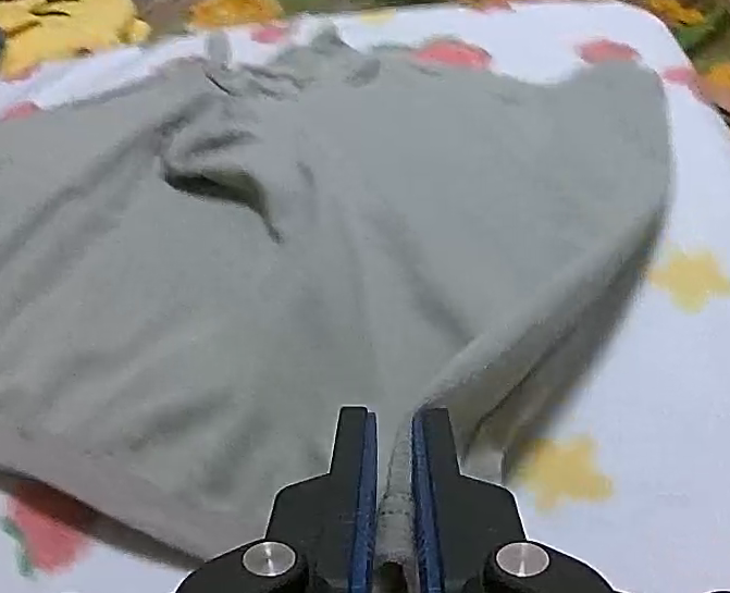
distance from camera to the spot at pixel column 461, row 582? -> 8.1 cm
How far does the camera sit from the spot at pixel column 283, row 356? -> 20.1 cm
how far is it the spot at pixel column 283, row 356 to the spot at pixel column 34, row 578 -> 9.6 cm
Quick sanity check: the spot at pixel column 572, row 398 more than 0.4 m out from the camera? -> No
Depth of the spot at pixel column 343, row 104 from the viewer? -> 31.4 cm
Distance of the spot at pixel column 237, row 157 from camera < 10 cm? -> No
